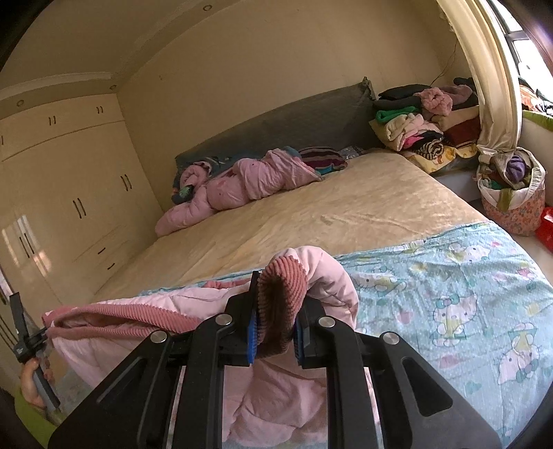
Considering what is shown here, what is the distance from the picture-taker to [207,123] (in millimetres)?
2087

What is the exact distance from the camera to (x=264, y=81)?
5.850 ft

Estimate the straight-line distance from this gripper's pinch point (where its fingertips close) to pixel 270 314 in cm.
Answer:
4.2

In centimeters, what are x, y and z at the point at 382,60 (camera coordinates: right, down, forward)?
(106.3, -164.8, 141.3)

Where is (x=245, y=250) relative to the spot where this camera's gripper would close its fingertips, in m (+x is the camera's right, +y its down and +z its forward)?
(-0.109, 0.053, 0.659)

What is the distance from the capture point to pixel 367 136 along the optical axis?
160.9 centimetres

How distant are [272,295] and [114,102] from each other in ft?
11.826

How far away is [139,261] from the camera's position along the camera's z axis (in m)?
1.230

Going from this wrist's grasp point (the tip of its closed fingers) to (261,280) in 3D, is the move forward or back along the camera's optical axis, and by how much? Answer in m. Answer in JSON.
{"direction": "back", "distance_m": 0.041}

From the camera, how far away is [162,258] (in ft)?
3.714

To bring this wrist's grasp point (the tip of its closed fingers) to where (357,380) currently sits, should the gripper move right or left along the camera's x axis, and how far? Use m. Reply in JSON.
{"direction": "right", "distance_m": 0.022}

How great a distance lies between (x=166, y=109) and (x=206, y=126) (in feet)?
2.187

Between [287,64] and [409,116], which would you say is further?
[287,64]

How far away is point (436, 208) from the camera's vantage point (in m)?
0.531

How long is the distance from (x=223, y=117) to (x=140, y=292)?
192.0 cm

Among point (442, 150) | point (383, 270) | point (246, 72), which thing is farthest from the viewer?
point (246, 72)

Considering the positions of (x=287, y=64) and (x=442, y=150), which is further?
(x=287, y=64)

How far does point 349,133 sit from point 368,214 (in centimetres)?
125.9

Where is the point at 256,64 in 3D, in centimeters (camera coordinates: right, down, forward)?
(-18.4, -167.2, 170.9)

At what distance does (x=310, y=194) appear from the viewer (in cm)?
111.3

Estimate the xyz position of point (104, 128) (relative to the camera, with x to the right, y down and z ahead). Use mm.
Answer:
(-2269, -1319, 1916)

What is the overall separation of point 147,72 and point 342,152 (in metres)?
2.687

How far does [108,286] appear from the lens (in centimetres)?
103.5

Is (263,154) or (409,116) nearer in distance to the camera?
(409,116)

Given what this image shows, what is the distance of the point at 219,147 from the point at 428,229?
201.1 centimetres

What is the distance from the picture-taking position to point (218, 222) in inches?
51.96

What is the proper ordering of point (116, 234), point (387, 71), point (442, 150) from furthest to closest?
1. point (116, 234)
2. point (387, 71)
3. point (442, 150)
